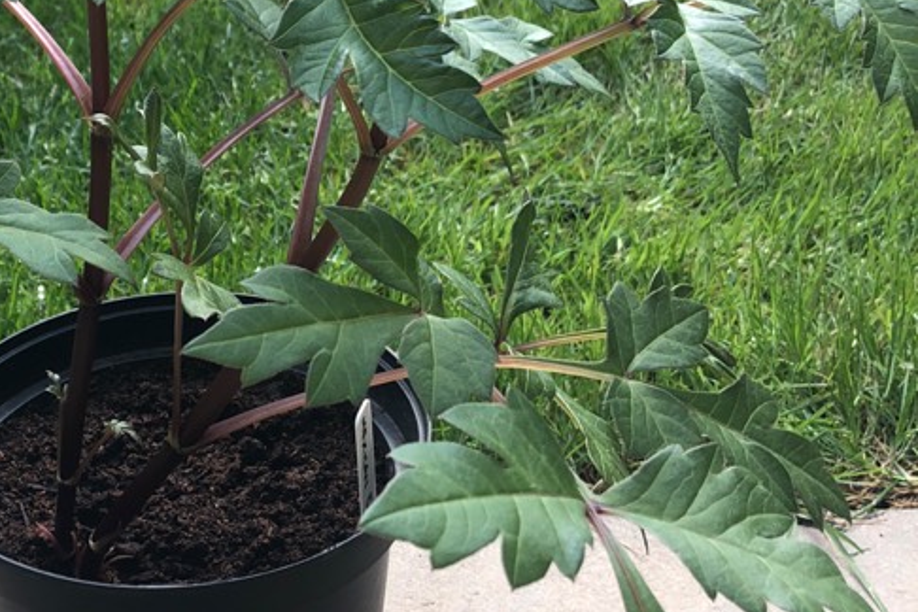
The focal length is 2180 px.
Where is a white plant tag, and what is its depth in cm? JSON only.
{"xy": [365, 456], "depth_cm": 91.6}
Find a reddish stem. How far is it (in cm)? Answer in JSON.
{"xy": [206, 163], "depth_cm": 89.2}
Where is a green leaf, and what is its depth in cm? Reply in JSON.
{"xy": [739, 539], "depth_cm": 73.7}
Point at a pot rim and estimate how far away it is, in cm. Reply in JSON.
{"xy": [23, 397], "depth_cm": 104.9}
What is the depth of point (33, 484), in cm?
101.7
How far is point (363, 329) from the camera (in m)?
0.796
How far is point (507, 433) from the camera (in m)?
0.749
